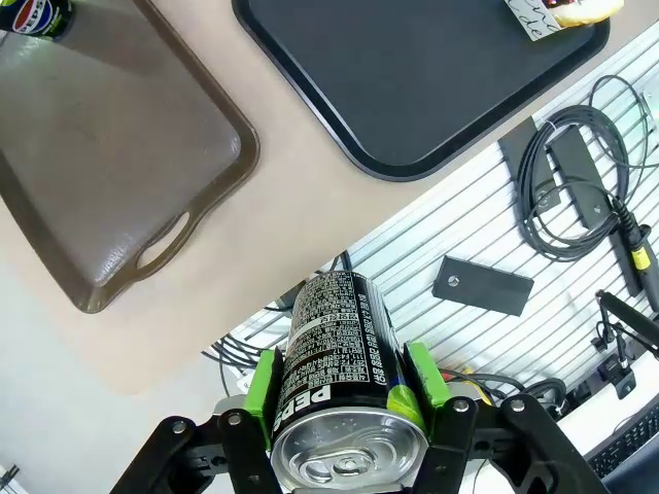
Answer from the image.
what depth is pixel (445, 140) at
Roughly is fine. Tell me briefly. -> Pixel (445, 140) appears at a camera distance of 32 cm.
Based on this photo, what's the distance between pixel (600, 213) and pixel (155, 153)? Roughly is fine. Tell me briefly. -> In the real scene, pixel (600, 213) and pixel (155, 153) are separated by 62 cm, point to point.
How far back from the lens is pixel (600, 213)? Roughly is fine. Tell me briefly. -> Seen from the camera, pixel (600, 213) lies at a depth of 48 cm.
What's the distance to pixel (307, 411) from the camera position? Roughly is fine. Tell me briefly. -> Pixel (307, 411) lies at roughly 11 cm from the camera.
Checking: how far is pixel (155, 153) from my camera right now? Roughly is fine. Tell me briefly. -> Pixel (155, 153) sits 33 cm from the camera.
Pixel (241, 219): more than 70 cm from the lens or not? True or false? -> false
